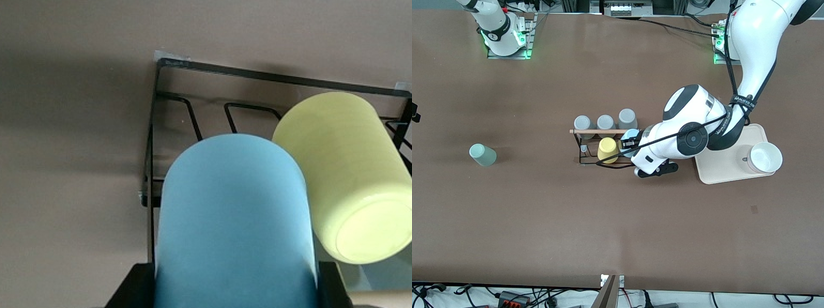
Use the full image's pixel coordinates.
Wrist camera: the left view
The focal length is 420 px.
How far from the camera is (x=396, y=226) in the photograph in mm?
208

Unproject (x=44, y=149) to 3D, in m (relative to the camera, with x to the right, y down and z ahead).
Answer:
(-0.125, -0.004, 0.342)

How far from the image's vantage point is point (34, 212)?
37.4 cm

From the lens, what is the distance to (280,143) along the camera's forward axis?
0.25m

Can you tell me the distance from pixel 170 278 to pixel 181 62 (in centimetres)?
20.5

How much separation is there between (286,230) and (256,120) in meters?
0.21

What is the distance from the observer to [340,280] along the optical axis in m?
0.14

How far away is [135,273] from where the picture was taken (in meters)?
0.15

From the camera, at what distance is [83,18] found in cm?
29.2

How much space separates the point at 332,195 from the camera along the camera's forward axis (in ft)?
0.67

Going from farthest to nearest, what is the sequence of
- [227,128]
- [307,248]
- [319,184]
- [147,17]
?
[227,128] → [147,17] → [319,184] → [307,248]

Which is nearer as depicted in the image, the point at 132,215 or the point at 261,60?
the point at 261,60

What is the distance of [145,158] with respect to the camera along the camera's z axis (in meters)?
0.36

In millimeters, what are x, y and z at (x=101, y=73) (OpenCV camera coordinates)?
(-77, -60, 315)

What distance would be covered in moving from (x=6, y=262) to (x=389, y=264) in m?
0.32

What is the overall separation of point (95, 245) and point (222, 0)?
9.77 inches

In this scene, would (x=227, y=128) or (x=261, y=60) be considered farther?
(x=227, y=128)
